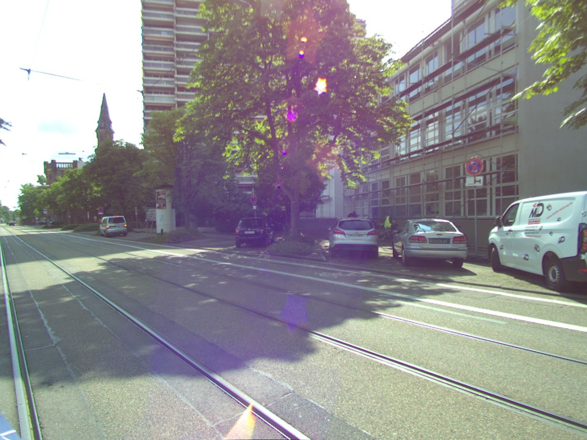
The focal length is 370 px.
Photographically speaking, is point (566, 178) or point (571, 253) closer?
point (571, 253)

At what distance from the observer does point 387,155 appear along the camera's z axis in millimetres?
27995

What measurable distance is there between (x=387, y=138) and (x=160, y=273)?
10.8 metres

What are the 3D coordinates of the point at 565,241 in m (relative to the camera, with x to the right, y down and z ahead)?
(5.12, 0.39, 7.28)

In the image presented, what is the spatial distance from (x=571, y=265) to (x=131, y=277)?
9.29 metres

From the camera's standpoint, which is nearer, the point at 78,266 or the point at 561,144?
the point at 78,266

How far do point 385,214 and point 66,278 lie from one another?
1994cm

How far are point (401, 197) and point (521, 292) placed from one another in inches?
747

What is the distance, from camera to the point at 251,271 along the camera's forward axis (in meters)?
9.84

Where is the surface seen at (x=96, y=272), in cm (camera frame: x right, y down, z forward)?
(-537, 140, 962)

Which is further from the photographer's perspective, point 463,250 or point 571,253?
point 463,250

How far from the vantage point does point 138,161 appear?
1607 inches

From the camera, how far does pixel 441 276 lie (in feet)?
30.1

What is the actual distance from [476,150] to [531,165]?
121 inches

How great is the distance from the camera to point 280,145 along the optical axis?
66.7 ft

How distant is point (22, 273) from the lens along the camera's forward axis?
9754 millimetres

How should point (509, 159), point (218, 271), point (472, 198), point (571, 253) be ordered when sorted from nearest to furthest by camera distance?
point (571, 253) < point (218, 271) < point (472, 198) < point (509, 159)

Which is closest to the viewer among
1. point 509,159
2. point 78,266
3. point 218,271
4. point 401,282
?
point 401,282

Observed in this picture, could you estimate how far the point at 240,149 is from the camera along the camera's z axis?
20.5m

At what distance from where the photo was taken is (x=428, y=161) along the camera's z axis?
75.5 ft

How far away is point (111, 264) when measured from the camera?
38.9 feet

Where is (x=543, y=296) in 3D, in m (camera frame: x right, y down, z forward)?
(4.58, 1.38, 7.08)

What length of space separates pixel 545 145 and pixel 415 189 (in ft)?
36.4
